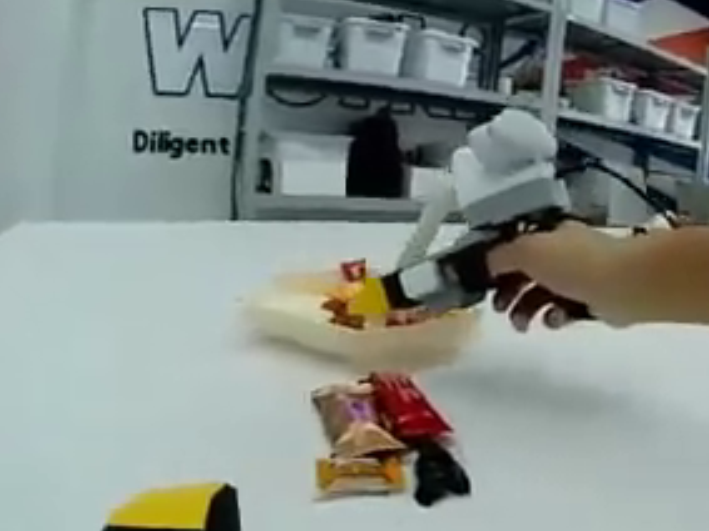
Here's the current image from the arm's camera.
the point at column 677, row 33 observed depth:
326.7 cm.
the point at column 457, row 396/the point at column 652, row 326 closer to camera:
The point at column 457, row 396.
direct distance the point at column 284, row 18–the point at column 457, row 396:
222.1 cm.
